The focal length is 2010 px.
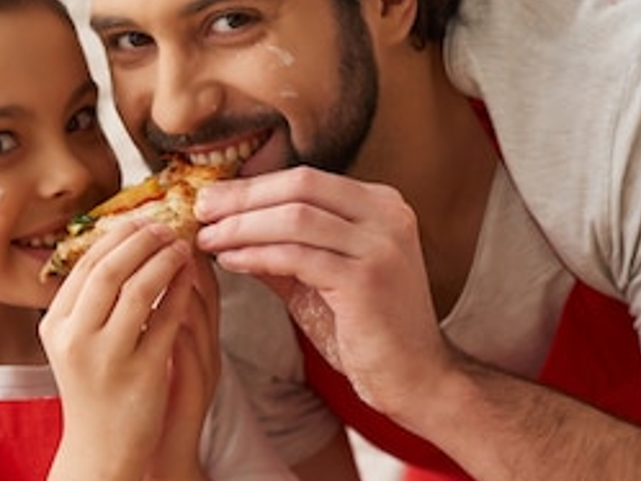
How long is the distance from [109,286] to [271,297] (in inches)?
17.9

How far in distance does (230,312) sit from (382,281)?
0.43 meters

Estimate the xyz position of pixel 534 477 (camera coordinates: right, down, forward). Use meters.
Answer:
(0.19, 0.21, 1.83)

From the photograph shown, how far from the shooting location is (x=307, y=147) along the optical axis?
190cm

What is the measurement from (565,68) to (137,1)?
44cm

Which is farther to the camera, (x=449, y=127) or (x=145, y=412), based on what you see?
(x=449, y=127)

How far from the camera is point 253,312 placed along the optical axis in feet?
7.00

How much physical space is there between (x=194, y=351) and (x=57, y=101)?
0.26 m

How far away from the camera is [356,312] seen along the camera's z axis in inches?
68.9

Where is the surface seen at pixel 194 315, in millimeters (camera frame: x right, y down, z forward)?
(-113, 67, 1800)

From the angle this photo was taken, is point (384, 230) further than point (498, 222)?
No

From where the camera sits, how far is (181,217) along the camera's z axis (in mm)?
1757

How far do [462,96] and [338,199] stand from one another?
41 cm

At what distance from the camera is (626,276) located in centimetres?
199

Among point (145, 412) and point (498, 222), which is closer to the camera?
point (145, 412)

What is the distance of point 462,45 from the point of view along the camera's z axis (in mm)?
2048

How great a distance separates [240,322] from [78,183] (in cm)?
41

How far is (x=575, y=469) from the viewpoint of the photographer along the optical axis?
1.84 metres

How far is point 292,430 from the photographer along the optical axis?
2.23 m

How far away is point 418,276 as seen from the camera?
1.76 metres

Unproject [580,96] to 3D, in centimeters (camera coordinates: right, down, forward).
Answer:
(25, -14, 197)
